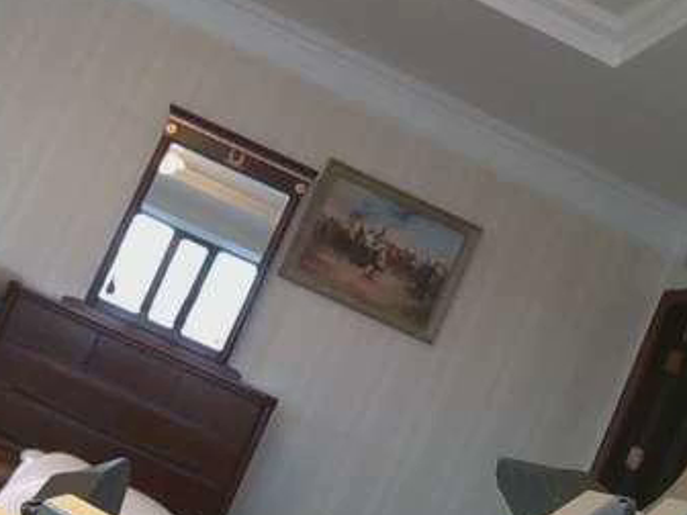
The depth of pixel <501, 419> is 388 centimetres.
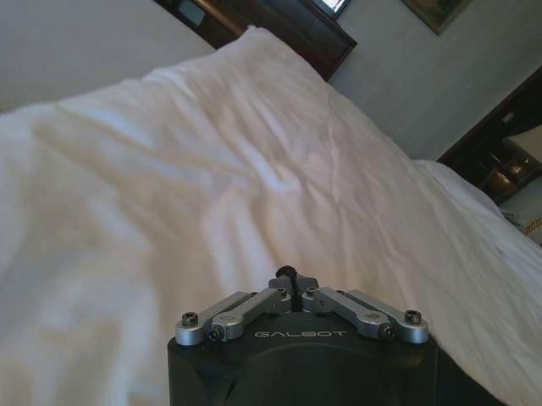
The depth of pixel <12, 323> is 14 centimetres.
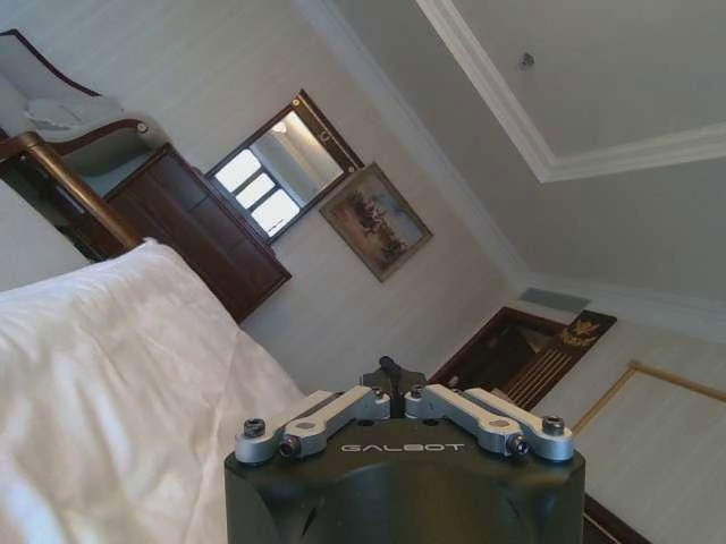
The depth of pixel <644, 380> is 248 centimetres.
